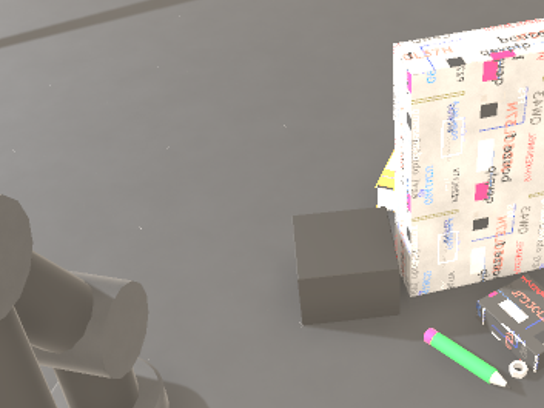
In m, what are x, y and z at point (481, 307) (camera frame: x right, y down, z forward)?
(0.224, 0.111, 0.944)

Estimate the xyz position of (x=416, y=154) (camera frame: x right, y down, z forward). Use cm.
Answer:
(14.2, -4.8, 87.2)

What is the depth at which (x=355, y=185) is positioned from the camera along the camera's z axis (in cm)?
116.0

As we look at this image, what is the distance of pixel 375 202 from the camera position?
1.131 m

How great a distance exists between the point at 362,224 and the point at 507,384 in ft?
0.773

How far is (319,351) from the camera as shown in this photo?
0.954 m

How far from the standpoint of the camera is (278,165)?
1208mm

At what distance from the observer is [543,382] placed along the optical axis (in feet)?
2.923

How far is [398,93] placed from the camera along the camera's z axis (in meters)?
0.873

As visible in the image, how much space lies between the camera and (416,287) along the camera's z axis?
39.01 inches

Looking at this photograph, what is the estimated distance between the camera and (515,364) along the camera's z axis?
90.4 centimetres

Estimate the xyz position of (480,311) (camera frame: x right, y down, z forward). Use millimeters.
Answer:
(224, 116, 951)

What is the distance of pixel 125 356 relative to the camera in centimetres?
81.5
